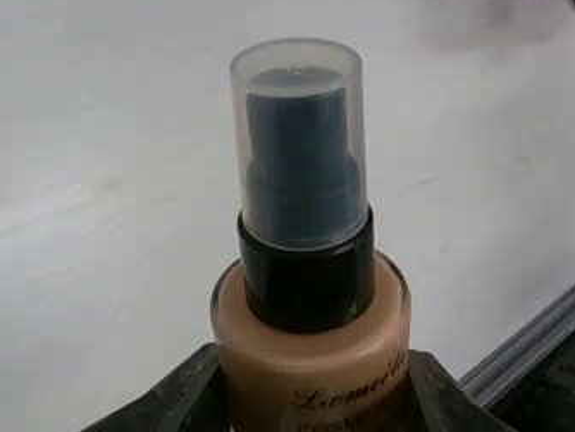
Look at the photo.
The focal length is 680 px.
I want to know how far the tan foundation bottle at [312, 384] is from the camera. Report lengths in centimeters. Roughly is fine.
11 cm.
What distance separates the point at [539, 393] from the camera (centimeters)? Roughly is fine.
55 cm.
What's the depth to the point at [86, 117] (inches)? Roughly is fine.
10 in.
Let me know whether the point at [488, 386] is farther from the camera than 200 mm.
Yes.
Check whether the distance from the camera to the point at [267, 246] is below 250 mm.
Yes.
